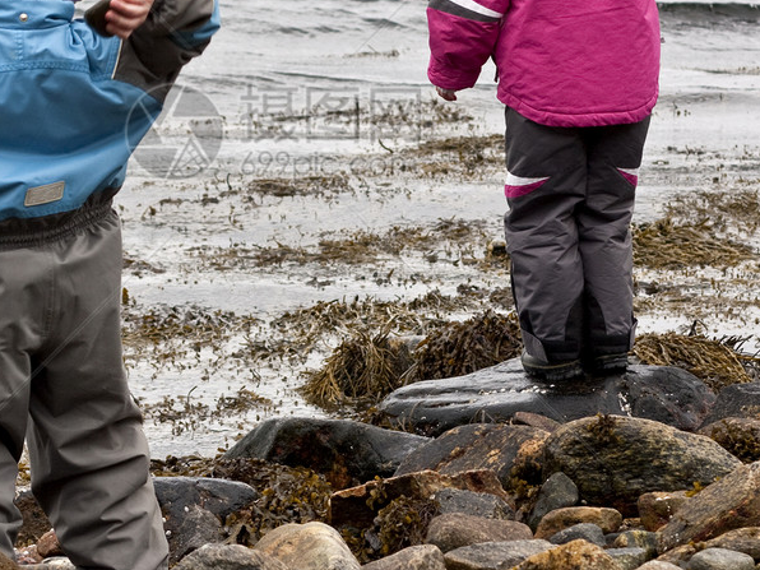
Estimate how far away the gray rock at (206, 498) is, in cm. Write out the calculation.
Edge pixels: (156, 497), (257, 496)
Real span ≈ 31.7 cm
Span in the image = √((257 - 156)² + (497 - 496)²) = 101 px
Focal length ≈ 1600 px
Distance = focal length × real span / span in the image = 1600 × 31.7 / 101 = 502.2 cm
